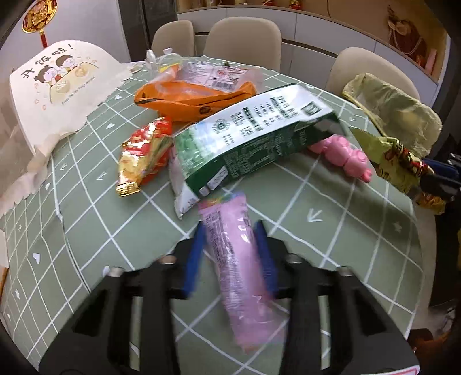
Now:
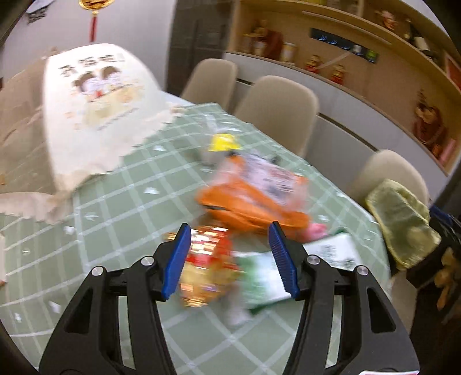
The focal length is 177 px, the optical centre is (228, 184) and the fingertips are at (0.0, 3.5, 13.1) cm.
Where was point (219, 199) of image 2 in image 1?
[152, 94]
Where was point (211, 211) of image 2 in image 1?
[145, 104]
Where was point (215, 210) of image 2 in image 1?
[148, 102]
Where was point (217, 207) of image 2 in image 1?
[150, 100]
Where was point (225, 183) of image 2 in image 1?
[157, 82]
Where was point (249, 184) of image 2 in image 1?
[191, 83]
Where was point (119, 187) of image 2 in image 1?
[85, 136]
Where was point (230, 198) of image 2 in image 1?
[166, 93]
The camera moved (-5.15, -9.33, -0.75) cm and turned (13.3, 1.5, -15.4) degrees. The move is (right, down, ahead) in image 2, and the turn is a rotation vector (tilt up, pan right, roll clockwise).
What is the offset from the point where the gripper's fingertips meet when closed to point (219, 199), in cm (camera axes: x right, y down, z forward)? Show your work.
Match in image 1: (152, 94)
Lens distortion: too large to triangulate
Depth ≈ 18.6 cm
Right of the camera = (x − centre x) × depth / focal length = (219 − 228) × 18.6 / 177 = -0.9 cm
Down from the camera = (y − centre y) × depth / focal length = (199 − 184) × 18.6 / 177 = 1.6 cm
Offset = (right, down, depth) − fingertips = (-0.9, 1.6, 18.6) − (0.0, 3.5, 13.1) = (-0.9, -1.9, 5.5) cm
Between the fingers? no
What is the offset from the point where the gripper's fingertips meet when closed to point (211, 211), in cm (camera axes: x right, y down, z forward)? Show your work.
Match in image 1: (145, 104)
Lens distortion: too large to triangulate
Depth ≈ 18.4 cm
Right of the camera = (x − centre x) × depth / focal length = (211 − 228) × 18.4 / 177 = -1.8 cm
Down from the camera = (y − centre y) × depth / focal length = (211 − 184) × 18.4 / 177 = 2.8 cm
Offset = (right, down, depth) − fingertips = (-1.8, 2.8, 18.4) − (0.0, 3.5, 13.1) = (-1.8, -0.7, 5.3) cm
Between the fingers? no
